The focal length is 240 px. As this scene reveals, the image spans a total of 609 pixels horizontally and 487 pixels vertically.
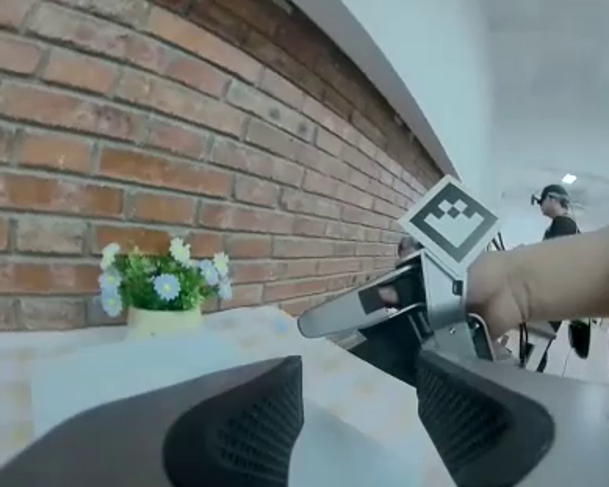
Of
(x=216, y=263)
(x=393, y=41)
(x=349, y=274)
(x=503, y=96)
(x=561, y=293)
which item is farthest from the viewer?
(x=503, y=96)

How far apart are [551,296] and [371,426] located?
28.3 centimetres

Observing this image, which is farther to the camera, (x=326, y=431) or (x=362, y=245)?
(x=362, y=245)

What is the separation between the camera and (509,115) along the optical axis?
1843mm

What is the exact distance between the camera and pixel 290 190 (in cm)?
58.1

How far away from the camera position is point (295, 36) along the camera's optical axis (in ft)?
1.483

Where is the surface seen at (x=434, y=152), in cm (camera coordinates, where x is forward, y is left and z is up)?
(99.7, -62.1, 45.4)

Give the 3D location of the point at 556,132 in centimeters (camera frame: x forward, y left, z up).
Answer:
(154.7, -269.8, 127.7)

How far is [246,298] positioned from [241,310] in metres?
0.031

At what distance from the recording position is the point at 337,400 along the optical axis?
322 mm

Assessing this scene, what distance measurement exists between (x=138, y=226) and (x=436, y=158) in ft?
4.137

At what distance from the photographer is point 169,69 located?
331mm

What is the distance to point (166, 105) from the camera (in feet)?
1.149

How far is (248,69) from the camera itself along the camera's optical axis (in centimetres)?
41.9

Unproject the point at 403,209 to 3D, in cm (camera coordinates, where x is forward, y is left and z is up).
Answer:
(106.6, -47.2, 17.0)

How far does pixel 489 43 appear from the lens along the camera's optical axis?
49.73 inches

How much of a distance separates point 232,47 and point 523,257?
55.9 cm

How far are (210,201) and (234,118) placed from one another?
6.60 inches

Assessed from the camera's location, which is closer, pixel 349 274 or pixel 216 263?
pixel 216 263

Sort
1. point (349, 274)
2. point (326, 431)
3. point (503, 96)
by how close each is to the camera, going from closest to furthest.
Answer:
point (326, 431) → point (349, 274) → point (503, 96)

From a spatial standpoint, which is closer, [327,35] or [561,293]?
[561,293]

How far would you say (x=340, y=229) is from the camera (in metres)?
0.759
